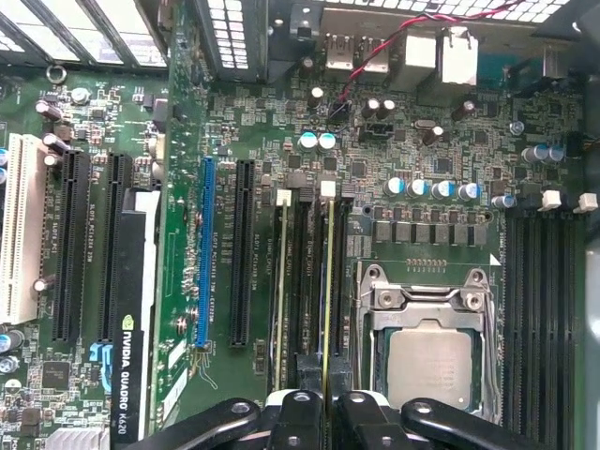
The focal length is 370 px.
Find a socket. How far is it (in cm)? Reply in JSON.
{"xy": [430, 360], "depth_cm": 18.6}
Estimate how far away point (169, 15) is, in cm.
12.2
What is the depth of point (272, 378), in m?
0.18
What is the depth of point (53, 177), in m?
0.18
